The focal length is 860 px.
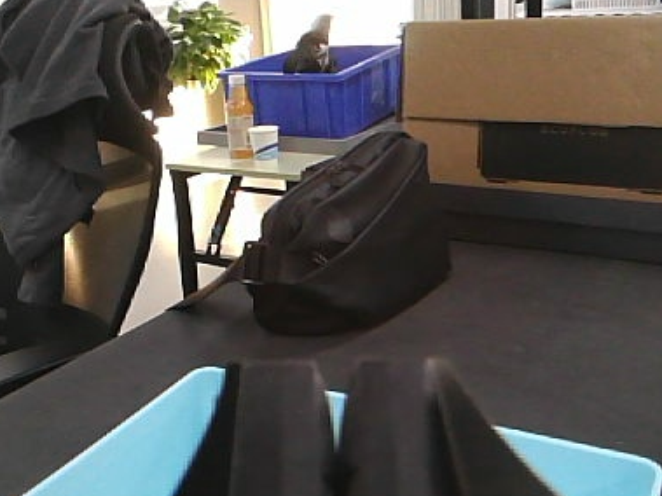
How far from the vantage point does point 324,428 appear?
0.099 metres

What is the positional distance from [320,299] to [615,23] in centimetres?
49.2

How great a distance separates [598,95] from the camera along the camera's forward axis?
43.02 inches

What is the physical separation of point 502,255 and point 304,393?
3.493ft

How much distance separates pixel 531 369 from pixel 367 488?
0.774 metres

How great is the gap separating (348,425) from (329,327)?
0.851 meters

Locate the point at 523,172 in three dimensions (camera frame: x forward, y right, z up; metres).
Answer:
(1.174, 0.258, 0.103)

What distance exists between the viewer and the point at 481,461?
9.3cm

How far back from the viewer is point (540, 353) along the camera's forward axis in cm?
86.6

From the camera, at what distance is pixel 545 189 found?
117.2 centimetres

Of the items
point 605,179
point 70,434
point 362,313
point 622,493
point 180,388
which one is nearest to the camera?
point 622,493

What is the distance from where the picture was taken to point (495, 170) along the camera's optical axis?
119.0 centimetres

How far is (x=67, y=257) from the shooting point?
59.85 inches

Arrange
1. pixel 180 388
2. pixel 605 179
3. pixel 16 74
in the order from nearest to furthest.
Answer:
pixel 180 388
pixel 605 179
pixel 16 74

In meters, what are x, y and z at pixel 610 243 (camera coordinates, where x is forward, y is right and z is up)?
(1.082, 0.343, 0.006)

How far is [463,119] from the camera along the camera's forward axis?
119.1cm

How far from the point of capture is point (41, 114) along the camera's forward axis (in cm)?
137.1

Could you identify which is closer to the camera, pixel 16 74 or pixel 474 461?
pixel 474 461

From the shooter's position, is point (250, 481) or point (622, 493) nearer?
point (250, 481)

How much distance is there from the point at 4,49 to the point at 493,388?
3.412ft

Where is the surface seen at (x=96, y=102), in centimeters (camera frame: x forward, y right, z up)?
(141.5, -38.1, 23.8)

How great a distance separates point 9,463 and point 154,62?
0.907m

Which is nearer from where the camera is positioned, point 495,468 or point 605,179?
point 495,468
